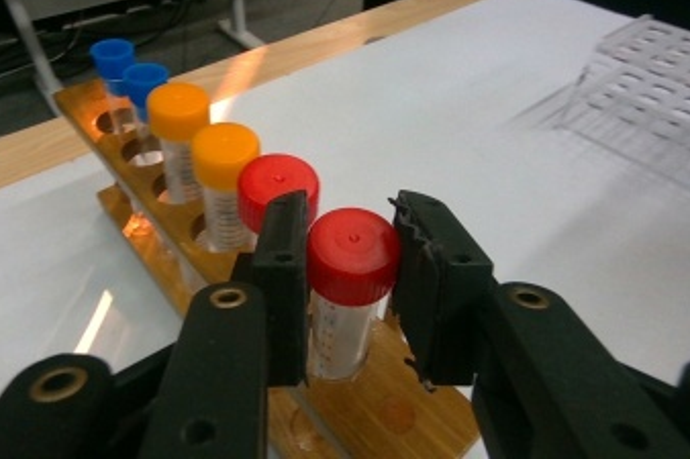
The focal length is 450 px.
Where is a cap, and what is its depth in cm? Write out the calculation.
Pixel: (354, 243)
Edge pixels: (353, 209), (353, 304)
Size in pixels = 304 - 209 = 95 px
True size: about 2.0 cm
Distance from the camera = focal length * true size / size in pixels = 450 * 2.0 / 95 = 9.5 cm
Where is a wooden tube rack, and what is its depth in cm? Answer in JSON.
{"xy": [368, 417], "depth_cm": 10.7}
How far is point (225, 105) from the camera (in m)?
0.38
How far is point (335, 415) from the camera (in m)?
0.11
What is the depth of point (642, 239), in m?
0.28
